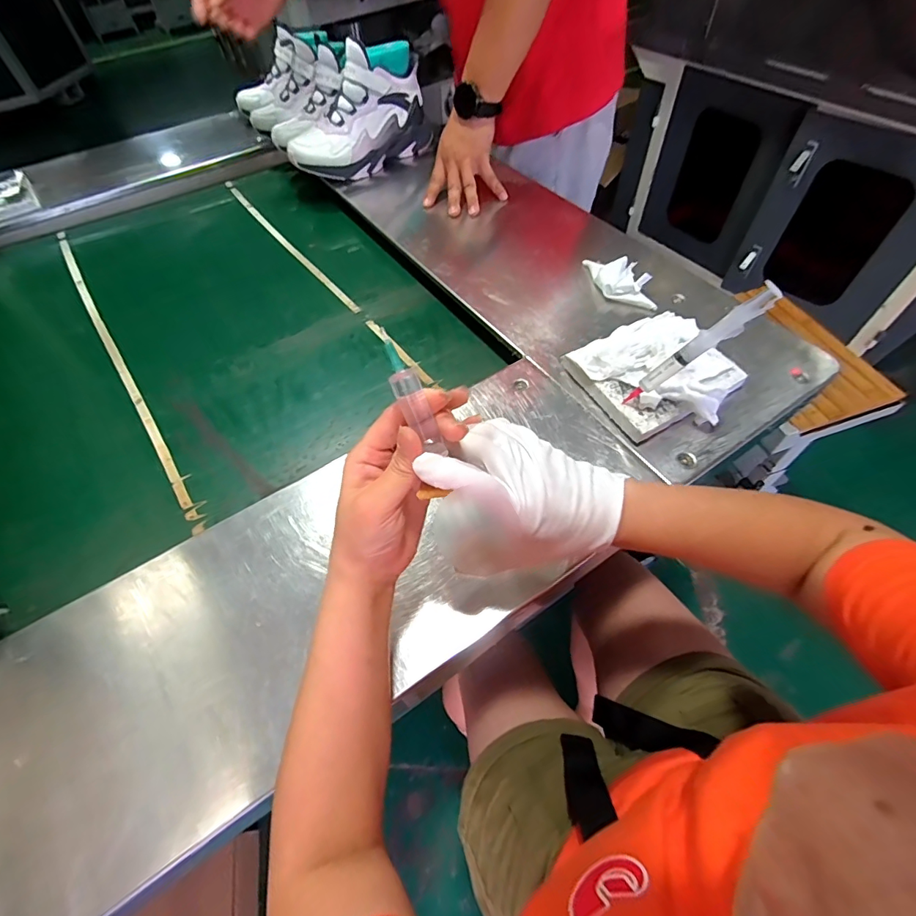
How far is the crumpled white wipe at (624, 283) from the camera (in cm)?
62.2
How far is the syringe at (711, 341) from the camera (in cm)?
42.9
